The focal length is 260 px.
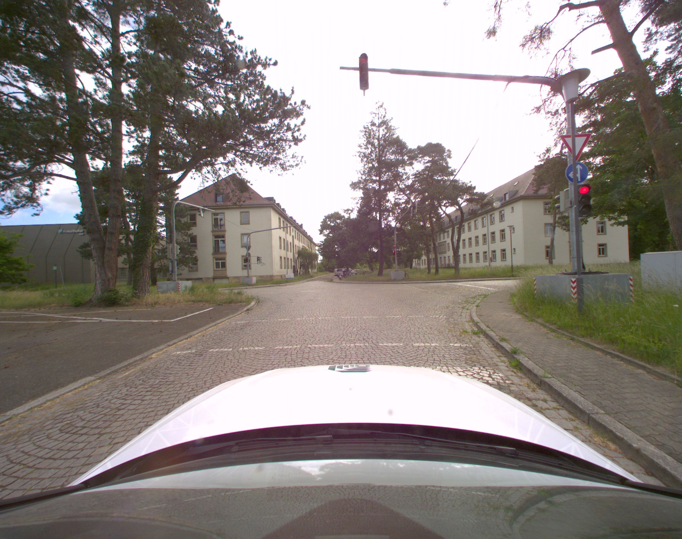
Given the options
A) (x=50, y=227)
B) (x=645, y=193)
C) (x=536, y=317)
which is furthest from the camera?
(x=50, y=227)

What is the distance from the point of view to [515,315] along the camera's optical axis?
7.34 metres

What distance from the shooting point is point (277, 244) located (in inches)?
1715

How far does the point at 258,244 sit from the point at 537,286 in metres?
38.1

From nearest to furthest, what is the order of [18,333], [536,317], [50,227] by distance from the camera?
[536,317] → [18,333] → [50,227]

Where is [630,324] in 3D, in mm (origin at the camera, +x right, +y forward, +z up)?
(4940, 4434, -976)

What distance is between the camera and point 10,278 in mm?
28809

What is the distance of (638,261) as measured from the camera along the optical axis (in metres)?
7.35

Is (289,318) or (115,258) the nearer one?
(289,318)

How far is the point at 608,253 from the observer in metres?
40.5

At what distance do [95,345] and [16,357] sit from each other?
1131 mm

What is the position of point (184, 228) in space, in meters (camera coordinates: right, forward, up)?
(-21.66, 34.35, 5.20)

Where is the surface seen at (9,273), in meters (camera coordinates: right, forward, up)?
(-35.64, 27.03, -0.53)

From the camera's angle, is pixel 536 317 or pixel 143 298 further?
pixel 143 298

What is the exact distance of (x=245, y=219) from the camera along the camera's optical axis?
46.2m

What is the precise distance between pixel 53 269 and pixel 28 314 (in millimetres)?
44118

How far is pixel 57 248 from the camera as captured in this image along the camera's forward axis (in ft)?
131

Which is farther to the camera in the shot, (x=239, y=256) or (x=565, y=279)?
(x=239, y=256)

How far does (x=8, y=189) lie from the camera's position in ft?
27.8

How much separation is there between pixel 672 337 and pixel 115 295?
18205 mm

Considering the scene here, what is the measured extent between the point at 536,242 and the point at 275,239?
41843 mm

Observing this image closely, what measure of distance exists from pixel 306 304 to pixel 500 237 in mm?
46621

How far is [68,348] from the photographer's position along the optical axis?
5.62 meters
